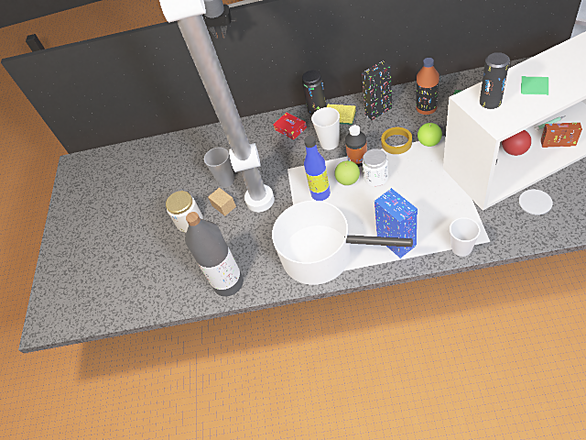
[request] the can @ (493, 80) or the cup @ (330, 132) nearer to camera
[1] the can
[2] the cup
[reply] 1
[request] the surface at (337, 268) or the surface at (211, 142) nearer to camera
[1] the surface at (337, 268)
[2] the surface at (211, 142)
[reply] 1
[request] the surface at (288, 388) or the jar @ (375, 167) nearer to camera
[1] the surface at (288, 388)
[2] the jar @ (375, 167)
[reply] 2
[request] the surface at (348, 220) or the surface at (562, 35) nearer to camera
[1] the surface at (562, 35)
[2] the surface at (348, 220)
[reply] 2
